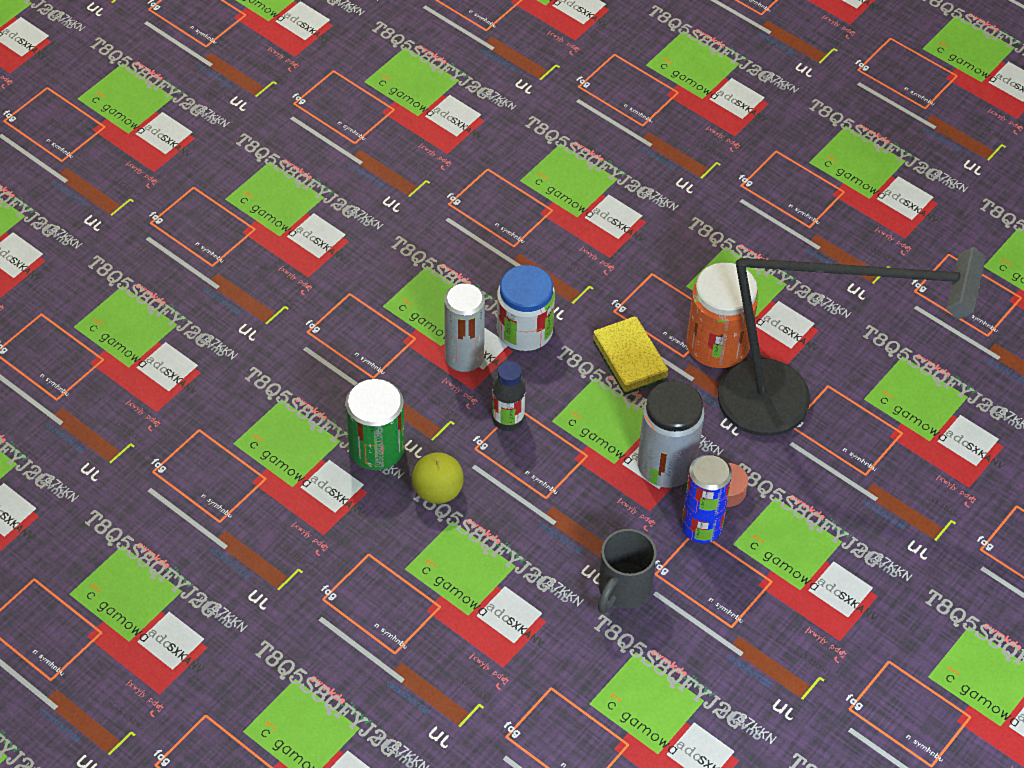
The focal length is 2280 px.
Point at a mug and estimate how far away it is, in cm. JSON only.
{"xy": [626, 570], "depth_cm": 289.5}
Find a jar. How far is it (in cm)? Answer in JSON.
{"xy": [670, 433], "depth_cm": 287.2}
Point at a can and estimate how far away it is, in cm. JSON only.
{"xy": [375, 424], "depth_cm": 289.3}
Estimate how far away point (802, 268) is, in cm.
281.2
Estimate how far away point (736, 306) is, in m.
2.985
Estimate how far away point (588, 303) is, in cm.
314.9
